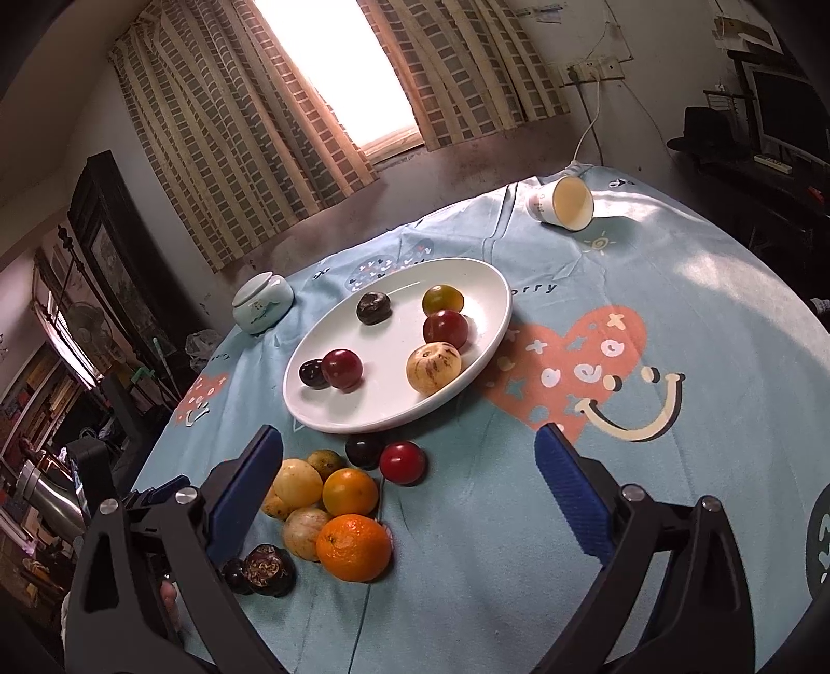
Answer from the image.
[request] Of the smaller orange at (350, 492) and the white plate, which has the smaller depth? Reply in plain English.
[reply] The smaller orange, I think.
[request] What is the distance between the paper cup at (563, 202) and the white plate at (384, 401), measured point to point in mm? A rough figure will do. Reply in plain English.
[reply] Around 321 mm, point to point.
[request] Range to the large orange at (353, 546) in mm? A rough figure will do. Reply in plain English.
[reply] It's roughly 154 mm from the lens.
